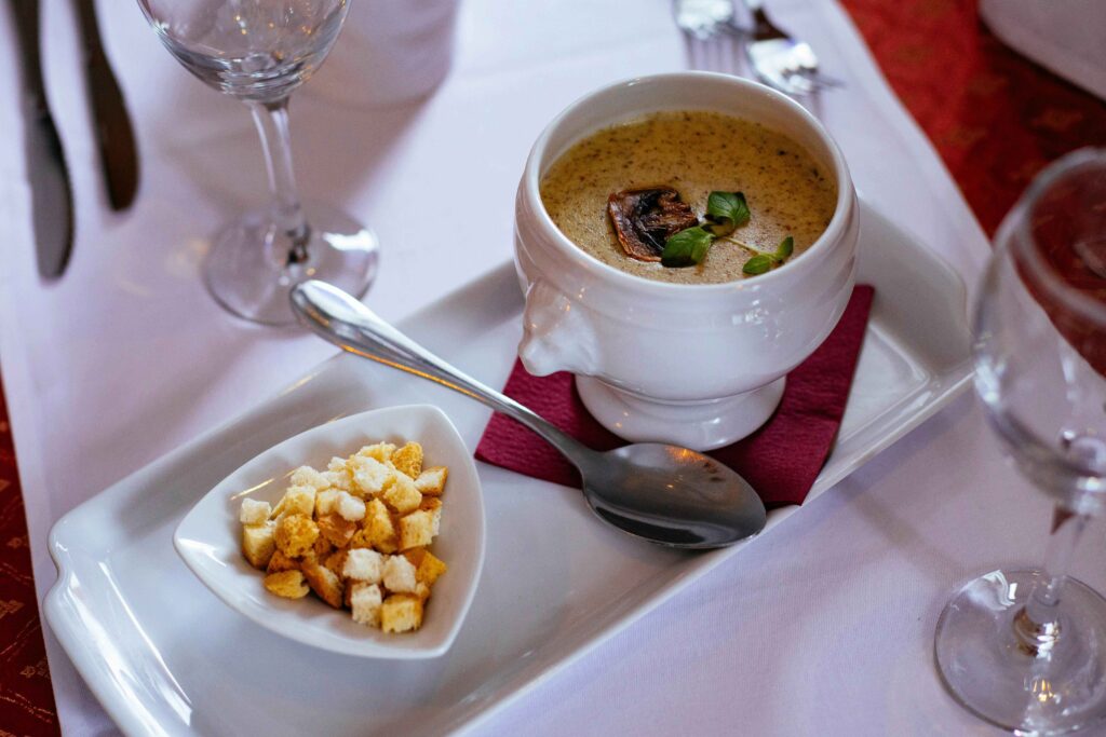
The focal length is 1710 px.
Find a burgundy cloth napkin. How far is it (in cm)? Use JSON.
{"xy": [751, 458], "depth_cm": 58.3}
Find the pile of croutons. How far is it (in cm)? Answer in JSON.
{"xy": [354, 535], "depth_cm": 54.1}
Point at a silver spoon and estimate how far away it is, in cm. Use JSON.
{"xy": [609, 476], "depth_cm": 57.5}
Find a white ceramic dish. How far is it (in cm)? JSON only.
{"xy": [680, 317], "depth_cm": 52.8}
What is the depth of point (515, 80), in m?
0.76
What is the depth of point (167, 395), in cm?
64.1
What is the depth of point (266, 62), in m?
0.61
